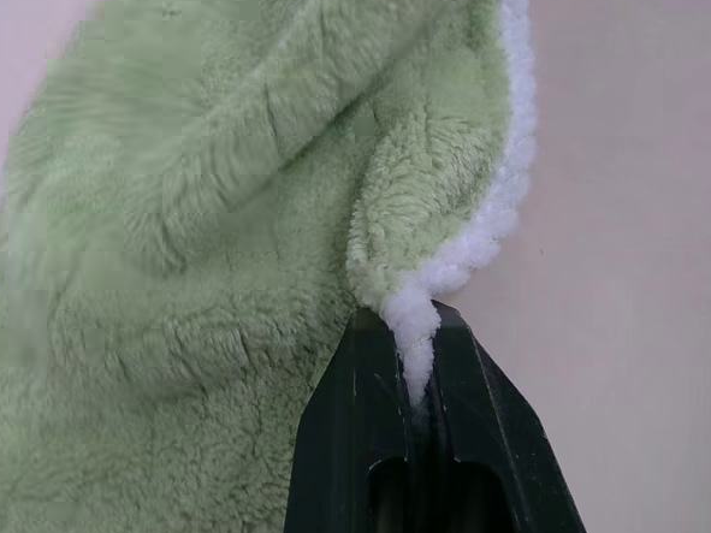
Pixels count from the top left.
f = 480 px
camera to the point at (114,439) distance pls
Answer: 9.0 cm
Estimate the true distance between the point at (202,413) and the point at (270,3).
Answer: 8.9 cm
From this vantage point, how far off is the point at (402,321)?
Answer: 7.5 cm
